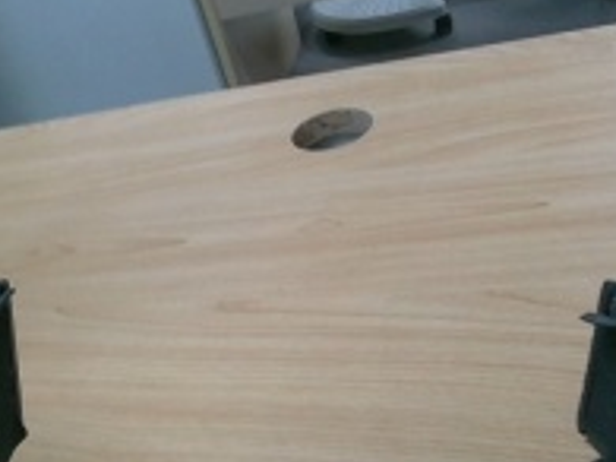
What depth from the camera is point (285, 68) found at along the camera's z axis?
2.05 meters

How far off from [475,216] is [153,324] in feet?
0.51

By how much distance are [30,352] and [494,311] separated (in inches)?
8.23

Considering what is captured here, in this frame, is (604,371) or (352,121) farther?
(352,121)

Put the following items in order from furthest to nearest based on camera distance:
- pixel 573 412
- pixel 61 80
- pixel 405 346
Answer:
pixel 61 80 > pixel 405 346 > pixel 573 412

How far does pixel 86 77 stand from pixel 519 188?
5.245ft

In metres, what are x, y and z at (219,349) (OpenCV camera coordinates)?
(-0.038, 0.050, 0.285)

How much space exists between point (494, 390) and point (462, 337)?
0.093 feet

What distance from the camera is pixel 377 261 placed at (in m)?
0.31

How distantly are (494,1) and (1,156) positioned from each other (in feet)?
6.00

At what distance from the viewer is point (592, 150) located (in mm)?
340

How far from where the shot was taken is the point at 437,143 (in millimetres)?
378

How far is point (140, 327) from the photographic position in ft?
1.02

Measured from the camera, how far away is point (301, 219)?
0.35m

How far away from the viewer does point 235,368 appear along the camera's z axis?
10.80 inches

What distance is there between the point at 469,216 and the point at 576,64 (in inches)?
5.83

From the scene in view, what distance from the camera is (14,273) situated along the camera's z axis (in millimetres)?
376

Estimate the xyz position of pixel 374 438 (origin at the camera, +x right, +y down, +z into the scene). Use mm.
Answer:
(22, 70, 232)

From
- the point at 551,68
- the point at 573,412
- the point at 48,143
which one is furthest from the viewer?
the point at 48,143

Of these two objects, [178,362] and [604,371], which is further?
[178,362]

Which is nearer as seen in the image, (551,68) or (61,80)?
(551,68)

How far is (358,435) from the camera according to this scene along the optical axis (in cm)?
23.4

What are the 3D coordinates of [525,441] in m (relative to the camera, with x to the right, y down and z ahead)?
(0.068, 0.066, 0.219)
